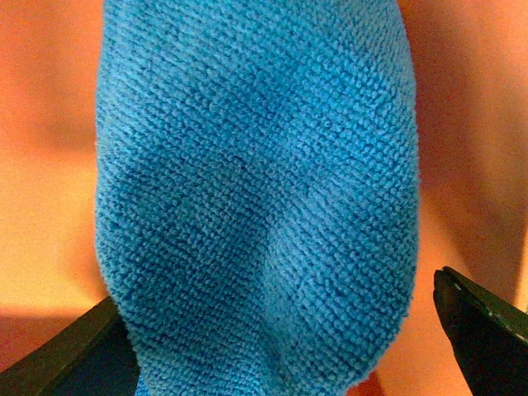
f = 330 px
Distance from the claw tips to the towel near column 256, row 198 is estimated at 3.3 centimeters.
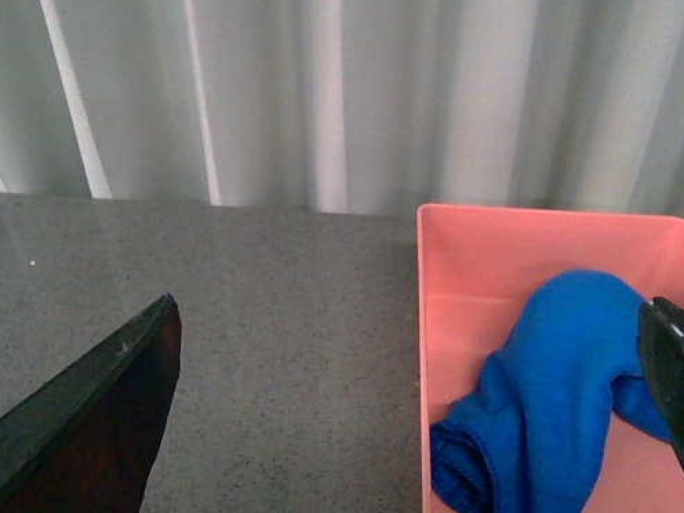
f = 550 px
Distance from the claw tips to the towel near column 541, row 396 is estimated at 32.3 centimeters.
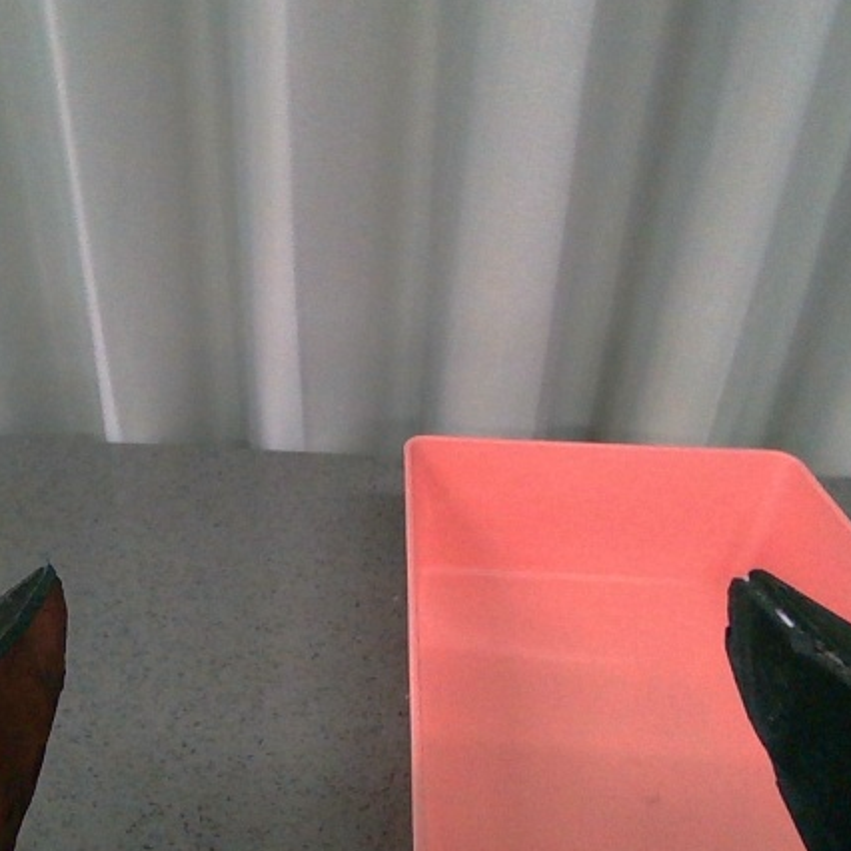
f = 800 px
Distance from the claw tips to the bin near column 598, row 664 is estimated at 42.4 centimeters.
